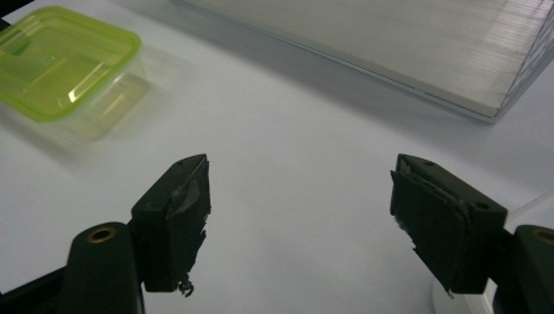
Input: Is the camera closer to pixel [472, 204] than to pixel [260, 50]? (yes/no)
Output: yes
Input: Pick the farther one: pixel [425, 281] or pixel [392, 33].
Output: pixel [392, 33]
Input: Work out how far pixel [498, 54] is from pixel [260, 50]. I need it in cm. Leave out the unit.
Output: 21.3
Input: Where along the depth axis is pixel [160, 157], counting from the camera, in cm? Leave out the unit.
Output: 23.9
Input: What distance separates pixel [498, 54] from the camera, in cm? Leave out the unit.
Output: 23.5
